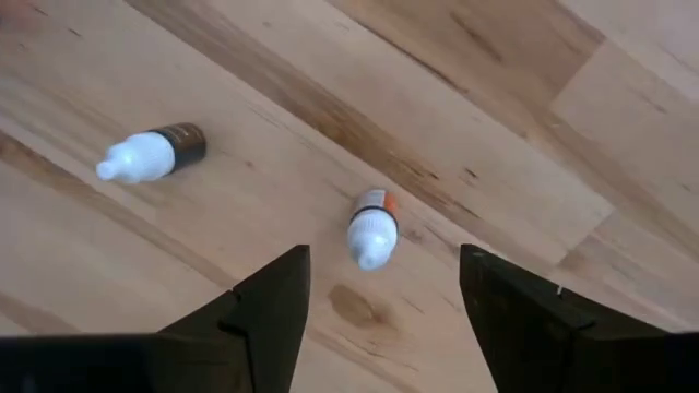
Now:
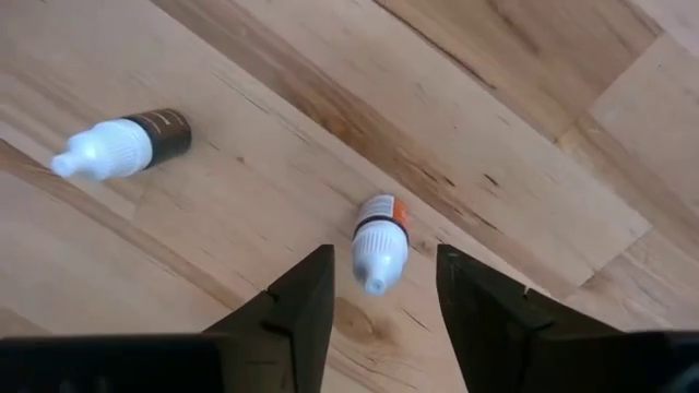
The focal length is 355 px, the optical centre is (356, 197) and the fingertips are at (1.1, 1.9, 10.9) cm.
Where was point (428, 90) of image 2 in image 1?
[409, 96]
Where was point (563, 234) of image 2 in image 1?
[537, 218]
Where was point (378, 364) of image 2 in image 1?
[380, 347]
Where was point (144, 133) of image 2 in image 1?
[168, 143]
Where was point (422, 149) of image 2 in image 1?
[408, 148]
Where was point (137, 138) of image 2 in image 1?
[162, 147]
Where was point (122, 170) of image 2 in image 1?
[151, 175]
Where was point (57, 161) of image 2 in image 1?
[101, 167]
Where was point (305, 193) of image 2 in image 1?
[306, 192]
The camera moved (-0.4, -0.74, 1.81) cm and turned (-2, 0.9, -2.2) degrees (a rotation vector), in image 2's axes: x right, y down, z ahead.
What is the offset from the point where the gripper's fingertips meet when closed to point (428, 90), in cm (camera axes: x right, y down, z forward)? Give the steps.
In image 1: (409, 96)
Lens distortion: small
Without the rotation = (409, 96) rotated by (2, -0.9, 2.2) degrees = (408, 85)
Disparity in x = 408 - 428 = -20 px
Pixels from centre = 408 - 356 = 52 px
Depth = (focal length * move right - pixels from centre * move ahead) / disparity = (355 * (-0.4) - 52 * 1.81) / (-20) = (-142 - 94.12) / (-20) = -236.12 / (-20) = 11.8 cm
Right of the camera = (x - centre x) * depth / focal length = (428 - 356) * 11.8 / 355 = 2.4 cm
Down from the camera = (y - centre y) * depth / focal length = (90 - 197) * 11.8 / 355 = -3.6 cm
Offset = (right, down, depth) - fingertips = (2.4, -3.6, 11.8) - (1.1, 1.9, 10.9) = (1.3, -5.5, 0.9) cm
Between the fingers? no
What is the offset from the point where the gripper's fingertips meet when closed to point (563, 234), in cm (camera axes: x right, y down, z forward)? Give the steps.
In image 1: (537, 218)
Lens distortion: small
Without the rotation = (537, 218) rotated by (2, -0.9, 2.2) degrees = (529, 212)
Disparity in x = 529 - 563 = -34 px
Pixels from centre = 529 - 356 = 173 px
Depth = (focal length * move right - pixels from centre * move ahead) / disparity = (355 * (-0.4) - 173 * 1.81) / (-34) = (-142 - 313.13) / (-34) = -455.13 / (-34) = 13.4 cm
Right of the camera = (x - centre x) * depth / focal length = (563 - 356) * 13.4 / 355 = 7.8 cm
Down from the camera = (y - centre y) * depth / focal length = (234 - 197) * 13.4 / 355 = 1.4 cm
Offset = (right, down, depth) - fingertips = (7.8, 1.4, 13.4) - (1.1, 1.9, 10.9) = (6.7, -0.5, 2.5) cm
Between the fingers? no
